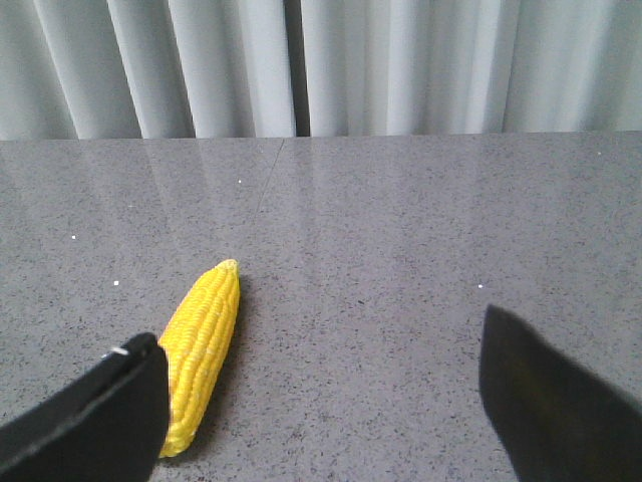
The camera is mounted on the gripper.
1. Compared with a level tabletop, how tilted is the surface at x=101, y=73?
Approximately 87 deg
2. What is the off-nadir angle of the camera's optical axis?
Approximately 55 deg
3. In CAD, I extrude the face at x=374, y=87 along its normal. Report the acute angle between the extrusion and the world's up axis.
Approximately 88 deg
